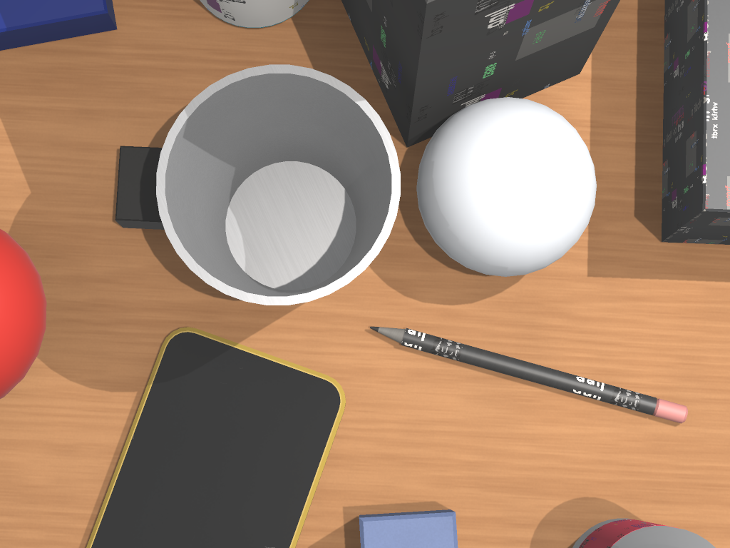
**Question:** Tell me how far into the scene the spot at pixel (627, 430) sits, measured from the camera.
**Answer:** 589 mm

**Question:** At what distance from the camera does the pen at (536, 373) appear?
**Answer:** 584 mm

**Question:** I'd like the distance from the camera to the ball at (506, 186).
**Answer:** 534 mm

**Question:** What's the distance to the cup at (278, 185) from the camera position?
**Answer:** 597 mm

